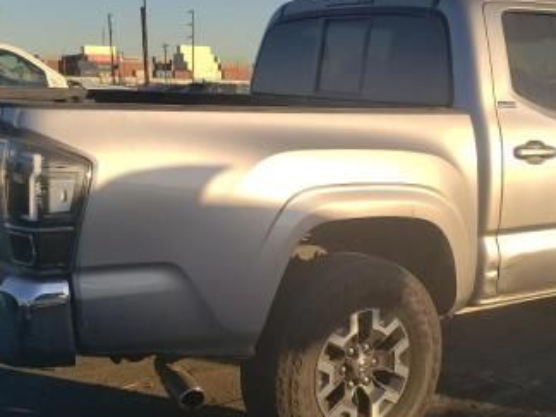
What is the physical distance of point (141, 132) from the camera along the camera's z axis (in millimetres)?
2952

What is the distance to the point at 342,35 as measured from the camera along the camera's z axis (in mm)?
4755

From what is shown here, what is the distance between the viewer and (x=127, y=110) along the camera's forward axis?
2.94 meters

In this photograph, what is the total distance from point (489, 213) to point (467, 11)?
0.91 metres

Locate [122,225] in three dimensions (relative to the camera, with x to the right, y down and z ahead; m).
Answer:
(-0.50, 0.06, 2.94)

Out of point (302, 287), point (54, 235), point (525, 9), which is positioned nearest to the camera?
point (54, 235)

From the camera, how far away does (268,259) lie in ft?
10.5

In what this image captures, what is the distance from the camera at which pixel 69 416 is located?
4310mm

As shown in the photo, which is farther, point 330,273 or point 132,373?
point 132,373

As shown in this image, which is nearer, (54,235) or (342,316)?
(54,235)

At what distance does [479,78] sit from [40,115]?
1.95 meters

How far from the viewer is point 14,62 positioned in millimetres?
11642

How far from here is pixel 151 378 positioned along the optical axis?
4842 mm

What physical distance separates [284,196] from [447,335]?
276 cm

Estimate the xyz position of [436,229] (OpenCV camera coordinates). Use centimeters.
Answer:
(66, 9, 372)

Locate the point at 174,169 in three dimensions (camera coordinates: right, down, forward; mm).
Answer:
(-338, -128, 2988)

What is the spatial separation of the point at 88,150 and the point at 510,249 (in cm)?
203

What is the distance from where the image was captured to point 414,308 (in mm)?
3620

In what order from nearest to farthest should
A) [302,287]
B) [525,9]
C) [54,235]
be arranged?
[54,235], [302,287], [525,9]

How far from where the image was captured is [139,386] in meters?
4.71

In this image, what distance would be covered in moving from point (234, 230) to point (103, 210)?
0.46 meters

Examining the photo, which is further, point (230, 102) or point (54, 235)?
point (230, 102)

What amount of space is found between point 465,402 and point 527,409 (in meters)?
0.30
